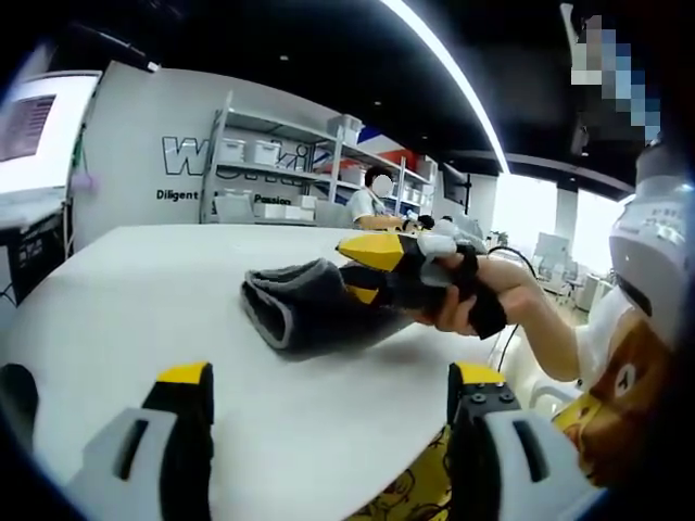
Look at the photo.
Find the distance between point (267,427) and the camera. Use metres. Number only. 0.11
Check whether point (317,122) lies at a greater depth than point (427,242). yes
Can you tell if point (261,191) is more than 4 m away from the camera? no
